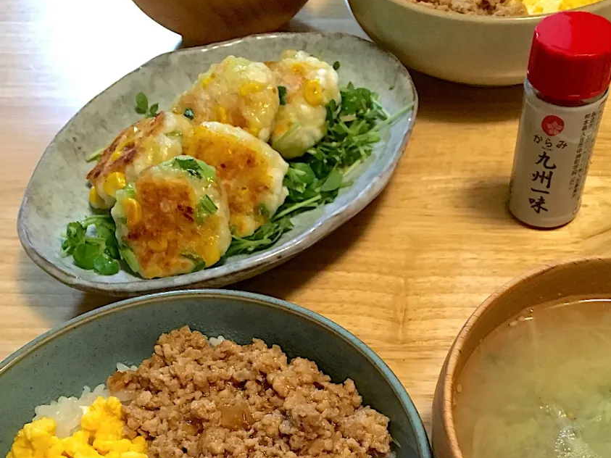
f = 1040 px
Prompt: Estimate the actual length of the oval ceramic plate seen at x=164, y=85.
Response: Approx. 20.2 cm

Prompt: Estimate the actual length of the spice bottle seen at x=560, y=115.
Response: Approx. 9.4 cm

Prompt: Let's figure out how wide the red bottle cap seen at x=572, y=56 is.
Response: Approx. 3.8 cm

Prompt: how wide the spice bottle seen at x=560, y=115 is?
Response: Approx. 3.2 cm

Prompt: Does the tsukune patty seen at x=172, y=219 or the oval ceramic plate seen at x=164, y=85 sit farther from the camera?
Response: The oval ceramic plate

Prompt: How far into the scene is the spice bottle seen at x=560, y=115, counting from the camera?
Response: Approx. 44.2 cm

